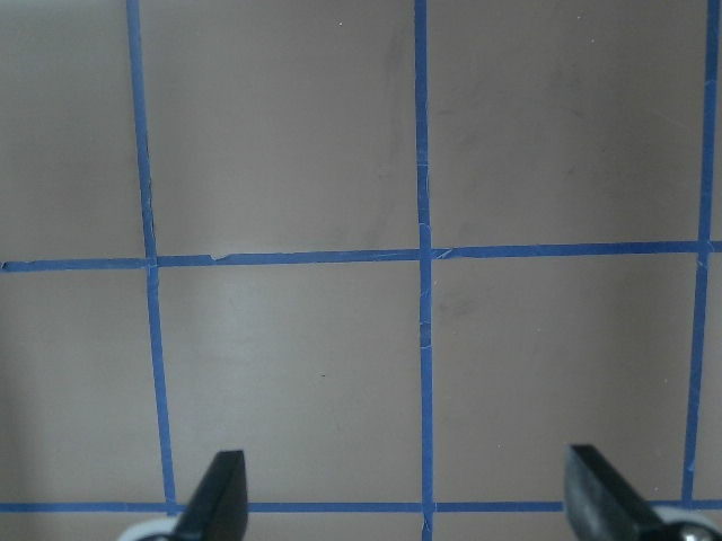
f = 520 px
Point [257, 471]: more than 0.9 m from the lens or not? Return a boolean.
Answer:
false
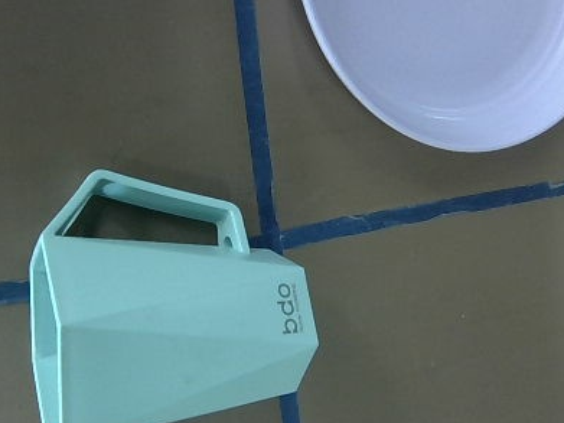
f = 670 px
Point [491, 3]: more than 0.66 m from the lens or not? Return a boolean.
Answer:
false
